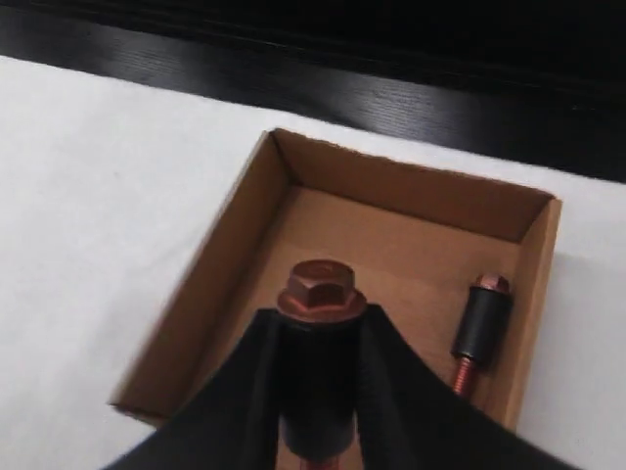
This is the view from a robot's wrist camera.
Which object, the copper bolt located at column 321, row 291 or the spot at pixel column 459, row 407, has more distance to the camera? the copper bolt located at column 321, row 291
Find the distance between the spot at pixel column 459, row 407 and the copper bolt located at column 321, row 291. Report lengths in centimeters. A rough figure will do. 4 centimeters
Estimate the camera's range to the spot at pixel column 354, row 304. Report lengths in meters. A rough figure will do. 0.11 meters
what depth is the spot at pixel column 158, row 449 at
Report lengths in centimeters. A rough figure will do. 7 centimeters
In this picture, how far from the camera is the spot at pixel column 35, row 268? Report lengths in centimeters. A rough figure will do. 36 centimeters
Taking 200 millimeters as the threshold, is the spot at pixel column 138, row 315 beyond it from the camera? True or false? true
